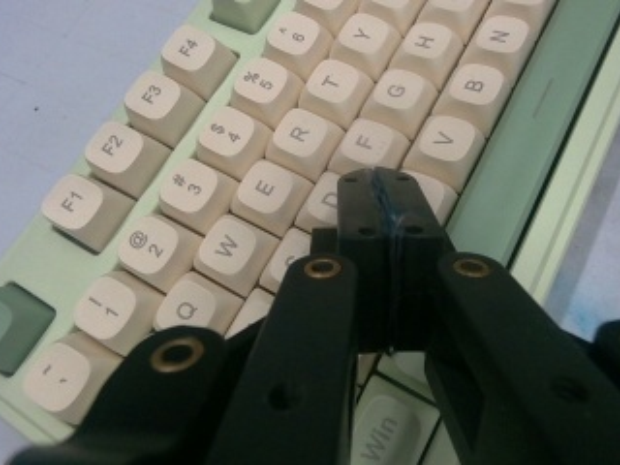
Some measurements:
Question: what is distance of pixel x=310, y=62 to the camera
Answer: ~12.8 cm

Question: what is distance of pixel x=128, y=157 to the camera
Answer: ~12.5 cm

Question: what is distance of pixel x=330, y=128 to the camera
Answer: ~11.9 cm

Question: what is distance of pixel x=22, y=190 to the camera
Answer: ~18.4 cm

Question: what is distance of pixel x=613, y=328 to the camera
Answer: ~6.0 cm

